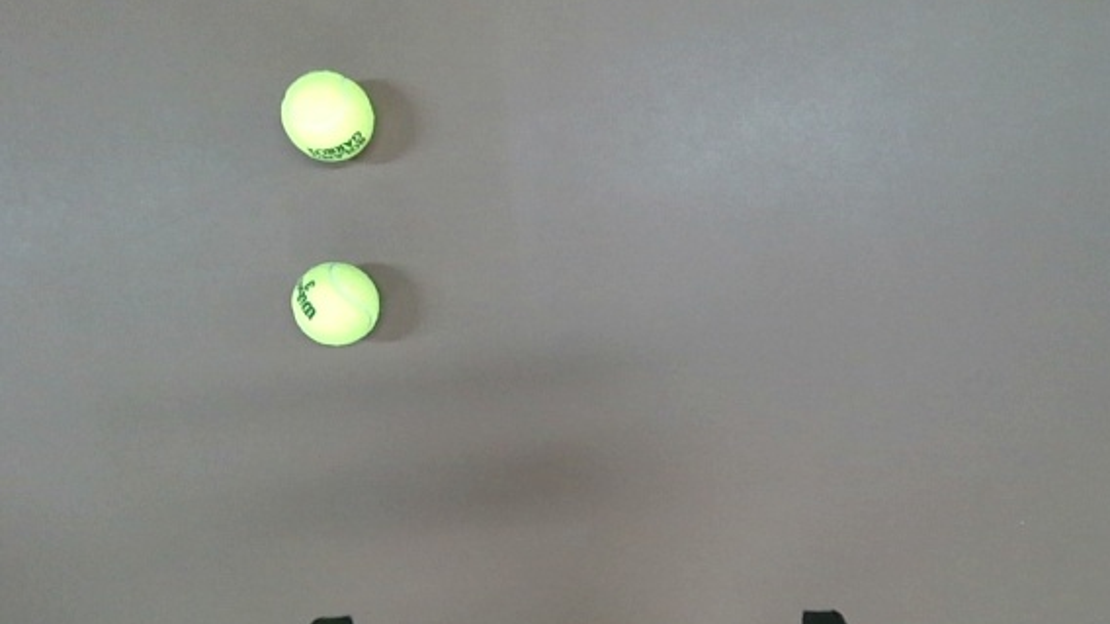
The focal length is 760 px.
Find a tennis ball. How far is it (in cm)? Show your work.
Position in the image: (327, 112)
Edges: (309, 153), (346, 78)
Size in pixels = sqrt((346 - 309)**2 + (153 - 78)**2) = 84 px
Real size ~ 6.4 cm
Distance from the camera = focal length * real size / size in pixels = 760 * 6.4 / 84 = 57.9 cm
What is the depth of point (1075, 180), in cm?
62.9
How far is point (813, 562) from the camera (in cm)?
68.6
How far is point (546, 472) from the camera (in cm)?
67.5
